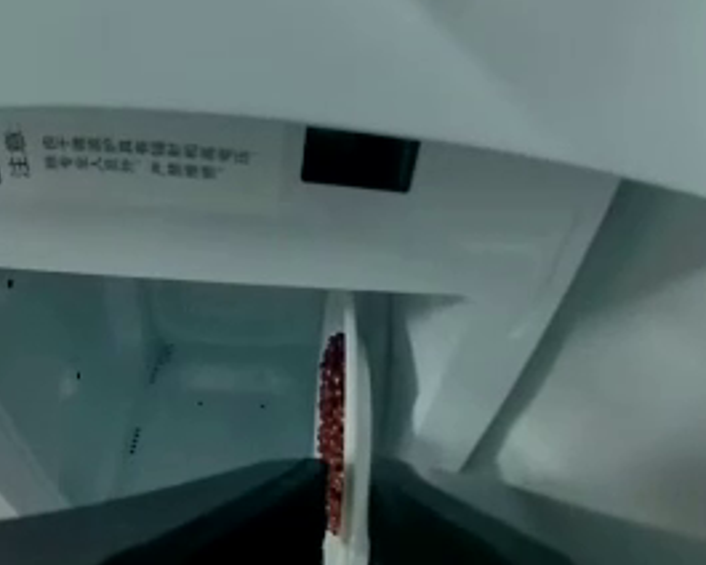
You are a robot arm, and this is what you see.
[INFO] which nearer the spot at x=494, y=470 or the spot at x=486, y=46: the spot at x=486, y=46
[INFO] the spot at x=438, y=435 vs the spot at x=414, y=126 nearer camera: the spot at x=414, y=126
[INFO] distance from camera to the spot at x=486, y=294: 0.10 m
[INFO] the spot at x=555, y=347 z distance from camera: 0.12 m
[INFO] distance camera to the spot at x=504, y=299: 0.10 m
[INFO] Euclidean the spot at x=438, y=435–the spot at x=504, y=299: 0.07 m
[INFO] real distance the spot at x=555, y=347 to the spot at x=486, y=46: 0.11 m
